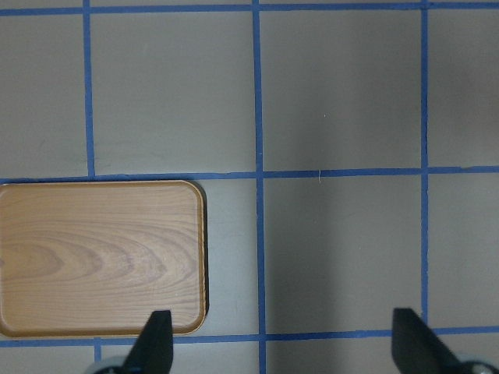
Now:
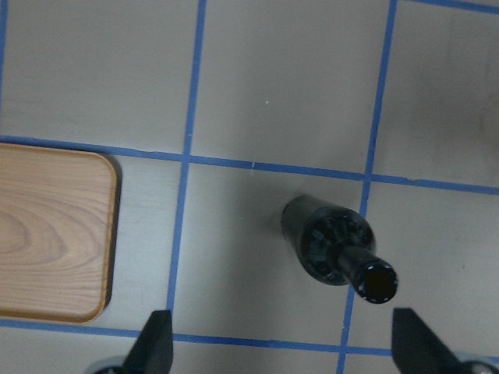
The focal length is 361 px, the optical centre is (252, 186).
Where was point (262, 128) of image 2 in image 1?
[324, 139]
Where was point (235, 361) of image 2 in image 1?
[325, 353]
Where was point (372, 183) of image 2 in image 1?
[429, 175]
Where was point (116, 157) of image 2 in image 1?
[199, 181]
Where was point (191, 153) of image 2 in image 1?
[263, 169]
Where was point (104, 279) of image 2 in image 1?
[202, 291]
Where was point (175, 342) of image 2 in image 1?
[270, 341]
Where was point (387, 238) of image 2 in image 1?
[450, 223]
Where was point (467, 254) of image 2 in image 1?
out of view
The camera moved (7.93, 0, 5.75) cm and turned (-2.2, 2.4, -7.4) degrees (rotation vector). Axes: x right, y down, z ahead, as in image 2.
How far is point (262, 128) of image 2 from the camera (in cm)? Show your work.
Match in image 1: (324, 139)
Lens distortion: small
With the camera's turn undone = (324, 139) rotated by (2.2, -2.4, 7.4) degrees = (315, 134)
Shift in x = 315 - 262 = 53 px
Pixels from centre = 315 - 252 = 63 px
Depth = (focal length × move right - pixels from centre × move ahead) / shift = (361 × 7.93 - 63 × 5.75) / 53 = (2862.73 - 362.25) / 53 = 2500.48 / 53 = 47.2 cm
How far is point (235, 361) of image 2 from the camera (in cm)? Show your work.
Match in image 1: (325, 353)
Lens distortion: small
With the camera's turn undone = (325, 353) rotated by (2.2, -2.4, 7.4) degrees = (288, 342)
Shift in x = 288 - 235 = 53 px
Pixels from centre = 288 - 252 = 36 px
Depth = (focal length × move right - pixels from centre × move ahead) / shift = (361 × 7.93 - 36 × 5.75) / 53 = (2862.73 - 207) / 53 = 2655.73 / 53 = 50.1 cm
